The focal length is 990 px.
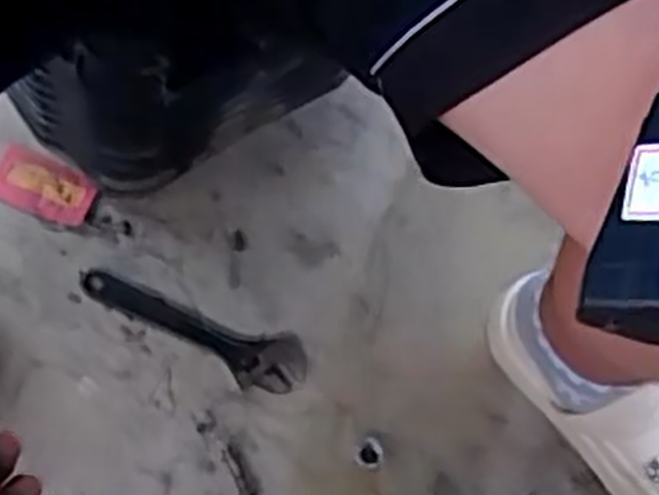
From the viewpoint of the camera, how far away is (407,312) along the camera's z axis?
83.7 cm

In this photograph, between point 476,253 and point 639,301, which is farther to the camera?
point 476,253

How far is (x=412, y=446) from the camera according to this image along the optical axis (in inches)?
31.45

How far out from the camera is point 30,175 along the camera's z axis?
0.837 metres

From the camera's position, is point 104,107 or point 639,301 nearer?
point 639,301

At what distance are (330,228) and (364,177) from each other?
5.6 cm

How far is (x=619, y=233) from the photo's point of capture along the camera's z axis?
29.1cm

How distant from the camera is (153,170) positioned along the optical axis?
0.784 meters

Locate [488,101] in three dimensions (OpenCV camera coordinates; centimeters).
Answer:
(6.9, -6.4, 44.4)

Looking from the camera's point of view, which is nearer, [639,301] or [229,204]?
[639,301]

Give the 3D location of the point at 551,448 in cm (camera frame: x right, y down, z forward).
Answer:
(18.0, 16.4, 81.5)

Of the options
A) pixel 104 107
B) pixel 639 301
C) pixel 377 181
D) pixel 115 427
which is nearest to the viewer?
pixel 639 301

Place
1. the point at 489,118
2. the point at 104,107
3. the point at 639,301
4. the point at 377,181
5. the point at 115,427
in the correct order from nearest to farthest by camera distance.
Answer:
the point at 639,301 → the point at 489,118 → the point at 104,107 → the point at 115,427 → the point at 377,181

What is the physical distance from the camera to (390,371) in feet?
2.685

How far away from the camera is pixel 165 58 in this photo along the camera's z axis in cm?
65.0

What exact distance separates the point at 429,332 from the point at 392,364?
0.139 feet

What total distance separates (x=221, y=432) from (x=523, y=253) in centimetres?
29.3

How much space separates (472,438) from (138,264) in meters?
0.312

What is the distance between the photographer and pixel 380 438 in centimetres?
79.4

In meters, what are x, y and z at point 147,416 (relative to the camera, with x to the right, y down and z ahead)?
(-0.147, 0.137, 0.789)

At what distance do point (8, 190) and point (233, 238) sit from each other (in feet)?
0.640

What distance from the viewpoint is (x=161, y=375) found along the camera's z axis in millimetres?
802

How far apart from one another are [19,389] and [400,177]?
1.217 ft
